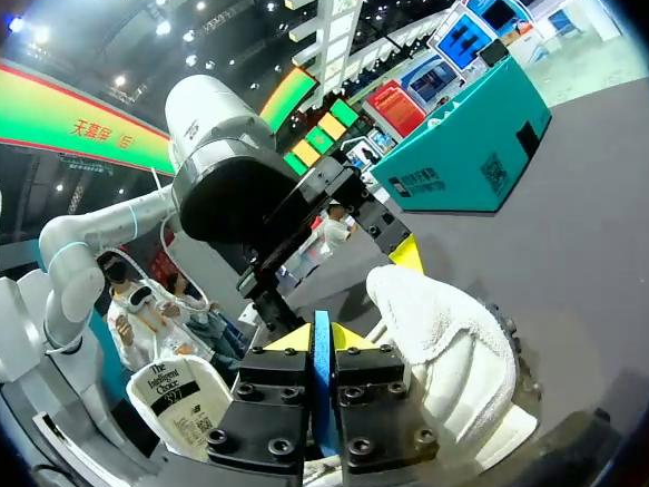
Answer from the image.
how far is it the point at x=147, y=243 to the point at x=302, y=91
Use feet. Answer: Around 21.0 feet.
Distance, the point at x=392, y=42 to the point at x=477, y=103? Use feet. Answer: Around 29.7 feet.
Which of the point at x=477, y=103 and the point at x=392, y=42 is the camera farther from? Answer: The point at x=392, y=42.
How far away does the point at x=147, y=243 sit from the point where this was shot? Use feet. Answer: Around 16.8 feet.
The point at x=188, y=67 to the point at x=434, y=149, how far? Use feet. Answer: Around 21.5 feet.
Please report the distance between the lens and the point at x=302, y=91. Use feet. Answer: Around 20.6 feet.
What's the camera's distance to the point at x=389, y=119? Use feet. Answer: Around 21.2 feet.
